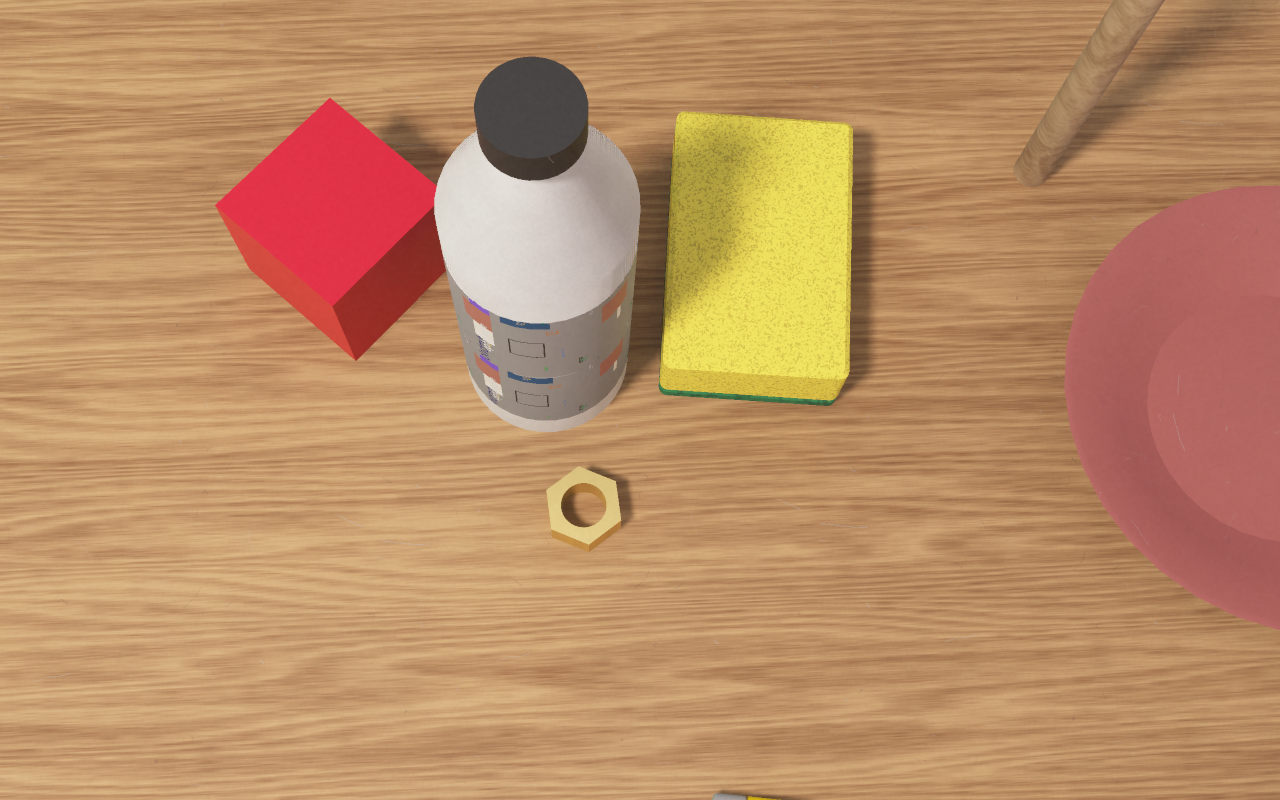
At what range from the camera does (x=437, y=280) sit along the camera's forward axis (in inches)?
23.04

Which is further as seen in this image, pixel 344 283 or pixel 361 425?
pixel 361 425

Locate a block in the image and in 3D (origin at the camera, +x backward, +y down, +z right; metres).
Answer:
(338, 228), at (-0.528, -0.061, -0.106)

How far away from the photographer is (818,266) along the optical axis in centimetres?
55.6

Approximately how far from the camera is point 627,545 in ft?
1.823

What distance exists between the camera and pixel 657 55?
62.0 centimetres

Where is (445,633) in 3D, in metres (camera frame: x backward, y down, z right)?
(-0.543, 0.085, -0.071)

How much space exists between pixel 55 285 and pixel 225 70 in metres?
0.111

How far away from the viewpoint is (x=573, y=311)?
17.87 inches

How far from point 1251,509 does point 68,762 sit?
0.442 metres

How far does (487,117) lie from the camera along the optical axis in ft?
1.282

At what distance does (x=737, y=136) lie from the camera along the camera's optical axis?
57.1cm

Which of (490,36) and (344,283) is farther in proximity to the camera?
(490,36)

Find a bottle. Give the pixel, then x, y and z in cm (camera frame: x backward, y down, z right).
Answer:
[540, 248], at (-42.4, -4.3, -2.8)

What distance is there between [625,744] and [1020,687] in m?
0.145

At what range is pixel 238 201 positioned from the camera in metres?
0.530

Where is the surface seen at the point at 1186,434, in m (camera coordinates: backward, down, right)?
(-0.573, 0.013, 0.209)

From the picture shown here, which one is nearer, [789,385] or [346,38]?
[789,385]

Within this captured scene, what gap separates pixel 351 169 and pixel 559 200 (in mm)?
149
